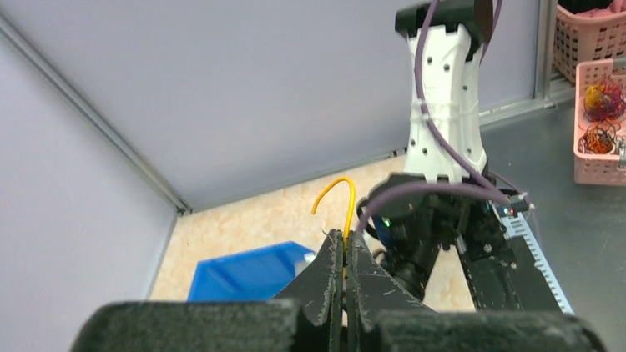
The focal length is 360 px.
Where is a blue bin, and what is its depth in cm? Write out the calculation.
Pixel: (247, 276)
Edge pixels: (190, 290), (295, 266)
Apparent size = √((295 − 190)² + (290 − 266)²) = 108 px
Actual size ≈ 19.7 cm
Depth = focal length × actual size / apparent size = 360 × 19.7 / 108 = 65.7 cm
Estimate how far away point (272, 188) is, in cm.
97.0
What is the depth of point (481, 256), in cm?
64.2
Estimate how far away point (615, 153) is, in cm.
62.0
